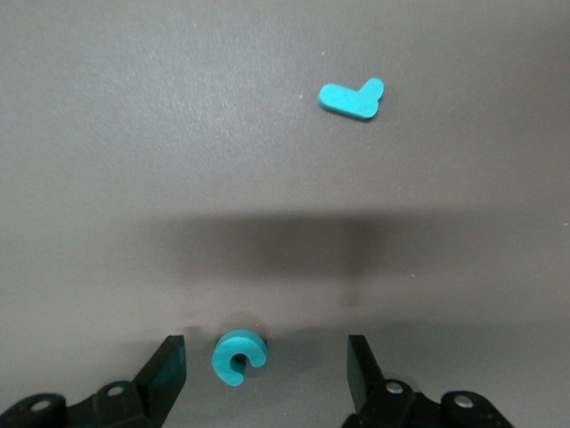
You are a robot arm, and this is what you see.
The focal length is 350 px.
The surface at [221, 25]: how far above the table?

0.0 cm

